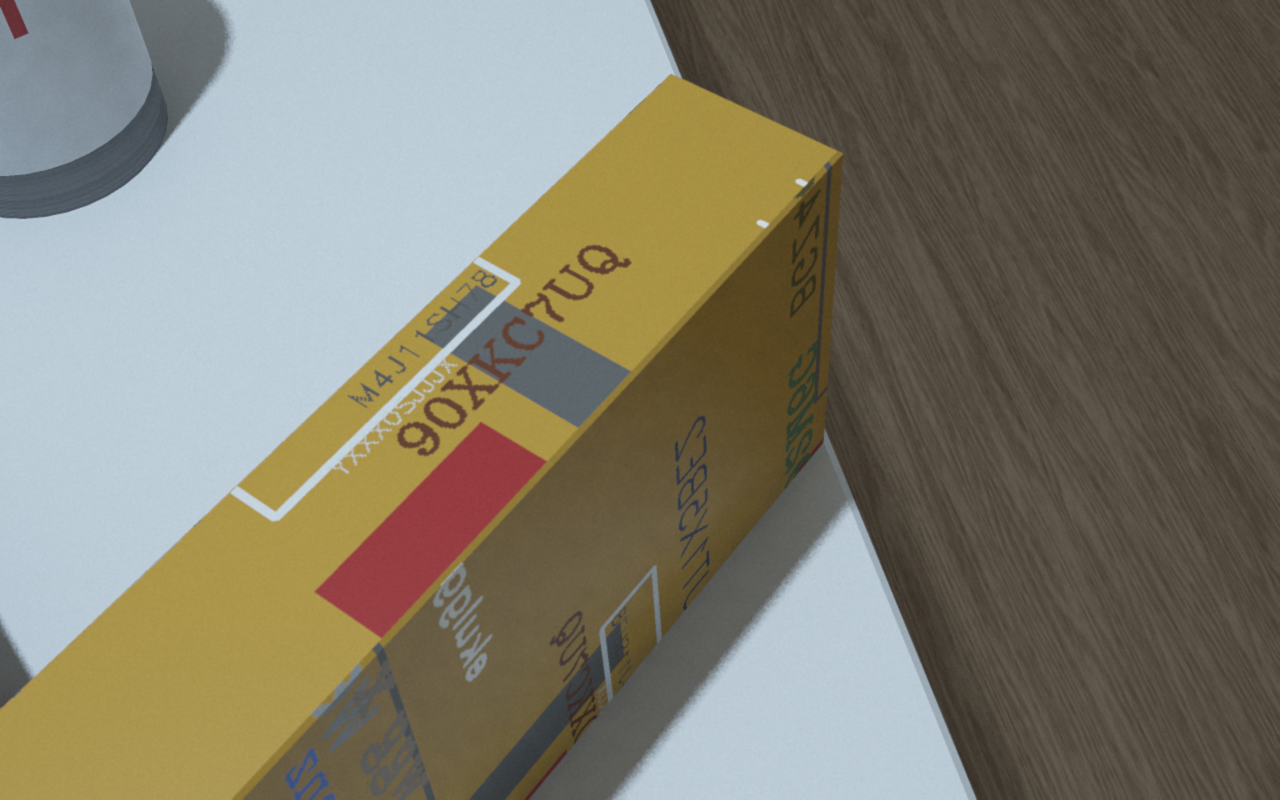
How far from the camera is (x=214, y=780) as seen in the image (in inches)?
8.88

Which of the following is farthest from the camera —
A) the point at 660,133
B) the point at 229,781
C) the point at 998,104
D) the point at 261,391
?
the point at 998,104

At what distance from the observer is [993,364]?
1310 mm

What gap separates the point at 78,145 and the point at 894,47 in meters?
1.224

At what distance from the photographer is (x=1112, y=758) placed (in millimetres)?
1103

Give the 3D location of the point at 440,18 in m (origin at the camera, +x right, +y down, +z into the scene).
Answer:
(-0.055, -0.104, 0.457)

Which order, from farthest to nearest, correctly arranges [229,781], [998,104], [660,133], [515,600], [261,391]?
[998,104], [261,391], [660,133], [515,600], [229,781]

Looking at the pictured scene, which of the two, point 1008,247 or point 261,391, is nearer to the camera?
point 261,391

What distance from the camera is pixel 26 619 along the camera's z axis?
1.134 feet

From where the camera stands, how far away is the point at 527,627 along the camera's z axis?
277 mm

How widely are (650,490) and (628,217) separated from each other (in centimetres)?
4.8

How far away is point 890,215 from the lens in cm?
141.2

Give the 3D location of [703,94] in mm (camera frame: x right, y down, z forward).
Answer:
(12, -56, 304)

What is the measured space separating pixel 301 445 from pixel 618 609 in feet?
0.247

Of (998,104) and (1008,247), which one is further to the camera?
(998,104)

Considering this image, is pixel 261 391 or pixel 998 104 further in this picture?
pixel 998 104

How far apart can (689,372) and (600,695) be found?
0.074 metres

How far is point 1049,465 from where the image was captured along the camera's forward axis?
124.9 centimetres

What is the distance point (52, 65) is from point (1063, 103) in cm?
122.7

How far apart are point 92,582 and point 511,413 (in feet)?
0.443

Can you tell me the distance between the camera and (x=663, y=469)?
29.4 centimetres

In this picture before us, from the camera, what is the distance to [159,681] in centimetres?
23.5

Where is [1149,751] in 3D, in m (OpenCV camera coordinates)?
(0.337, 0.233, 1.105)
